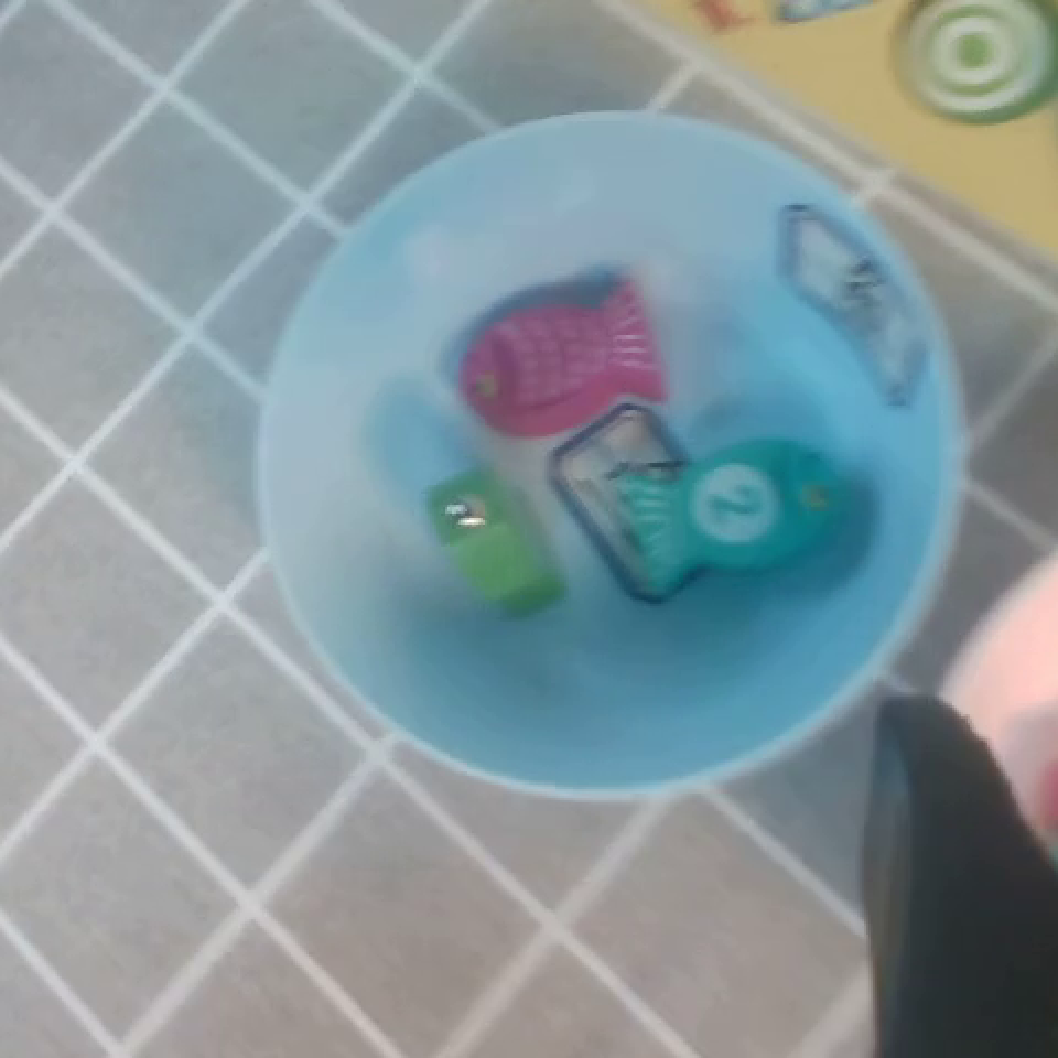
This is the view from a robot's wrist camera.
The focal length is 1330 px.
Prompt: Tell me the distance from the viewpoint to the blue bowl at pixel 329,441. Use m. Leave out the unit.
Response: 0.255

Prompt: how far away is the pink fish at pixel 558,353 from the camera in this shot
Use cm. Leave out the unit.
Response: 26.6

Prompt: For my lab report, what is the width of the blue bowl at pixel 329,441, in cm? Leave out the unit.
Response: 12.3

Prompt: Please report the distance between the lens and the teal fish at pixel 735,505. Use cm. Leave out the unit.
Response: 24.9

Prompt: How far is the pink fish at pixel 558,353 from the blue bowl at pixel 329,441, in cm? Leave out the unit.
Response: 4.9

